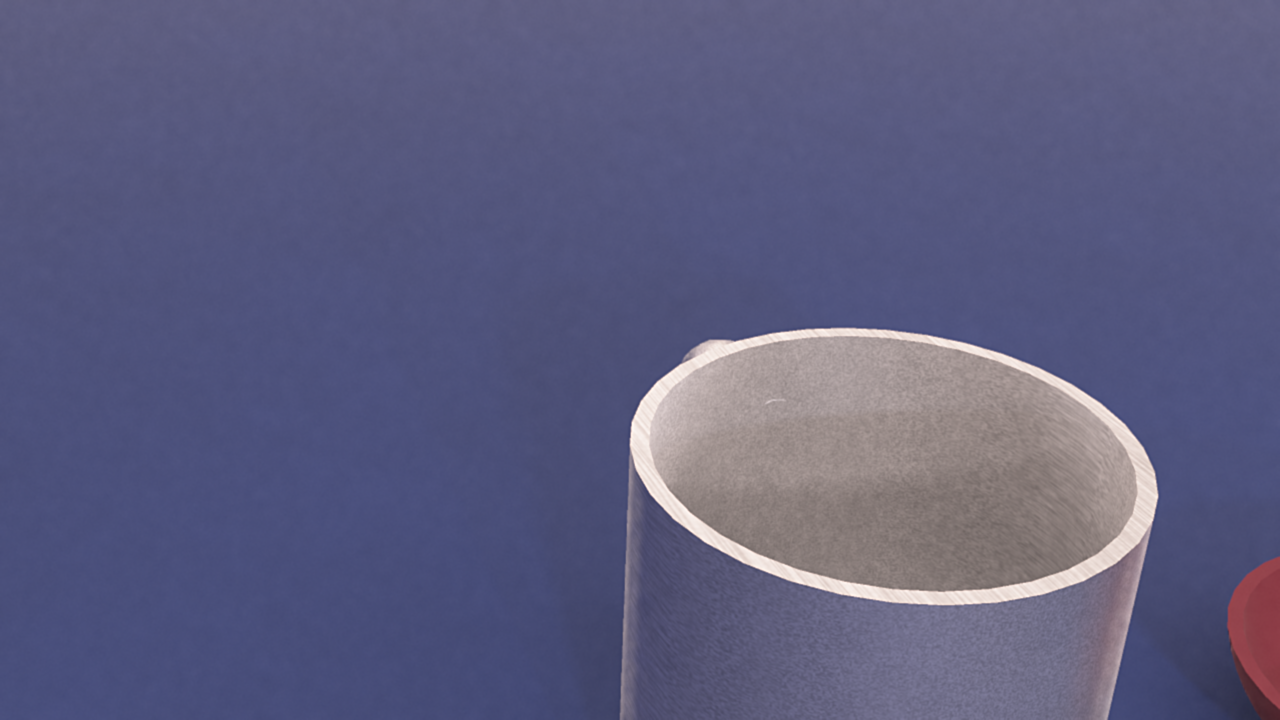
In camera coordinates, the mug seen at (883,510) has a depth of 299mm.
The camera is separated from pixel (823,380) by 286mm.
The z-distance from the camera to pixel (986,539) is 290mm.
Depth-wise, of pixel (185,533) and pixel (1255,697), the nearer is pixel (1255,697).
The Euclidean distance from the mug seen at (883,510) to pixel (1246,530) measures 133mm.
